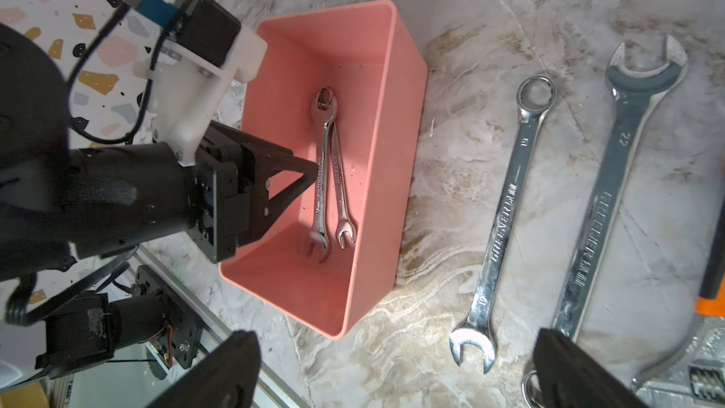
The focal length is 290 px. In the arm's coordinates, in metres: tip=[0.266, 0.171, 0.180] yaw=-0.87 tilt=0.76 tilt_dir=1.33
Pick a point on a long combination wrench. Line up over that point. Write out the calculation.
Long combination wrench: pixel (638, 89)
Where the gripper would land: (498, 270)
Gap right in the image ≈ 0.097 m
Gap up in the image ≈ 0.121 m
Image right, in the arm's axes = (cos(yaw), sin(yaw)) = (cos(-0.87), sin(-0.87)) = (0.645, -0.764)
Image up, in the arm's axes = (-sin(yaw), cos(yaw)) = (0.764, 0.645)
Move = gap right × image right + gap up × image up = 0.097 × (0.645, -0.764) + 0.121 × (0.764, 0.645) = (0.155, 0.004) m
Target = tip + move = (0.266, 0.171) + (0.155, 0.004) = (0.421, 0.175) m
Distance to move = √(0.155² + 0.004²) = 0.155 m
Lined up to begin with (within 0.02 m)? 0.155 ≥ 0.02, so no
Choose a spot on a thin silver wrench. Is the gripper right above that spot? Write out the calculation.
Thin silver wrench: pixel (345, 228)
Where the gripper would land: (498, 270)
Gap right in the image ≈ -0.154 m
Gap up in the image ≈ 0.028 m
Image right, in the arm's axes = (cos(yaw), sin(yaw)) = (cos(-0.87), sin(-0.87)) = (0.645, -0.764)
Image up, in the arm's axes = (-sin(yaw), cos(yaw)) = (0.764, 0.645)
Move = gap right × image right + gap up × image up = -0.154 × (0.645, -0.764) + 0.028 × (0.764, 0.645) = (-0.078, 0.136) m
Target = tip + move = (0.266, 0.171) + (-0.078, 0.136) = (0.188, 0.307) m
Distance to move = √((-0.078)² + 0.136²) = 0.157 m
Lined up (within 0.02 m)? 0.157 ≥ 0.02, so no
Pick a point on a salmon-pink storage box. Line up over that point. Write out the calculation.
Salmon-pink storage box: pixel (348, 49)
Where the gripper would land: (498, 270)
Gap right in the image ≈ -0.130 m
Gap up in the image ≈ 0.193 m
Image right, in the arm's axes = (cos(yaw), sin(yaw)) = (cos(-0.87), sin(-0.87)) = (0.645, -0.764)
Image up, in the arm's axes = (-sin(yaw), cos(yaw)) = (0.764, 0.645)
Move = gap right × image right + gap up × image up = -0.130 × (0.645, -0.764) + 0.193 × (0.764, 0.645) = (0.064, 0.224) m
Target = tip + move = (0.266, 0.171) + (0.064, 0.224) = (0.330, 0.395) m
Distance to move = √(0.064² + 0.224²) = 0.233 m
Lined up to begin with (within 0.02 m)? 0.233 ≥ 0.02, so no
